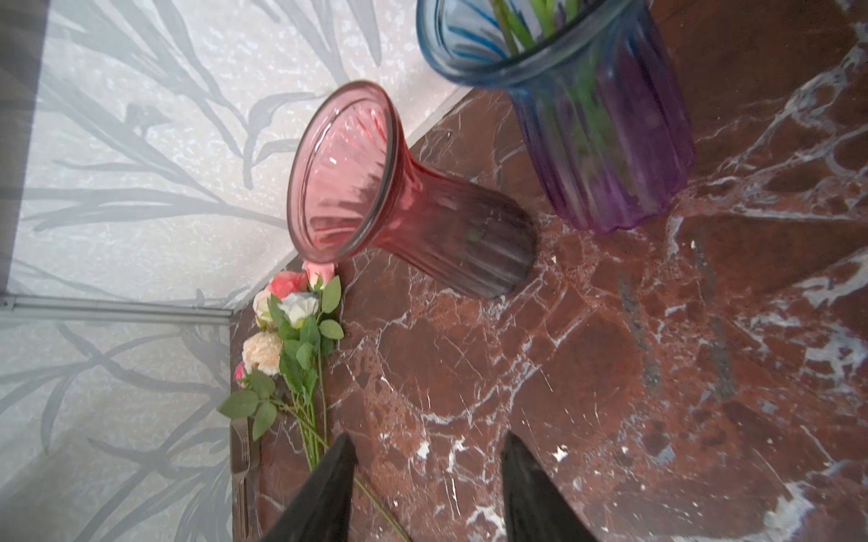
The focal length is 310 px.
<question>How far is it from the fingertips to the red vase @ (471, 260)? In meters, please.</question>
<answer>0.169</answer>
